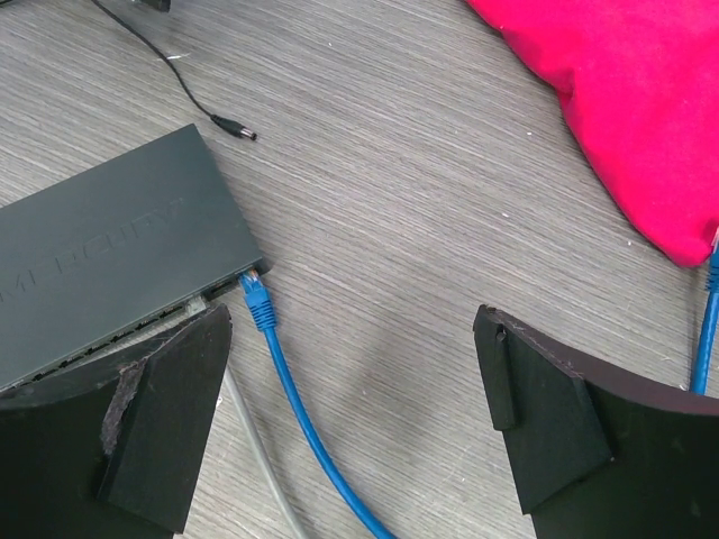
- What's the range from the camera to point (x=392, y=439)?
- Estimated at 239 mm.
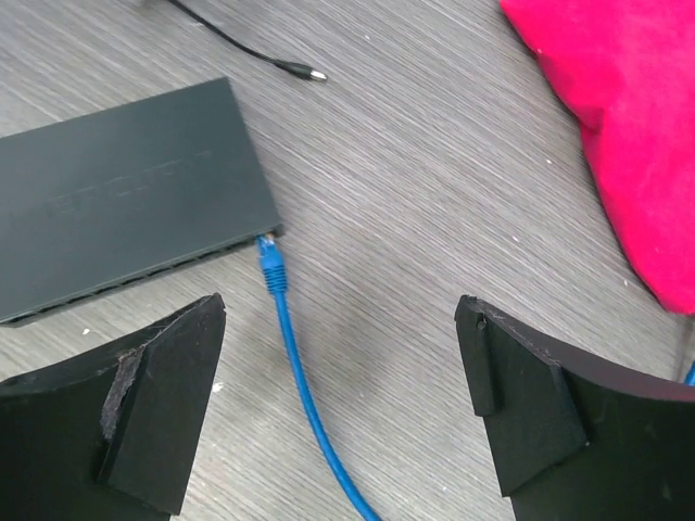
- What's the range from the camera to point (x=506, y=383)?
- Estimated at 108 mm.
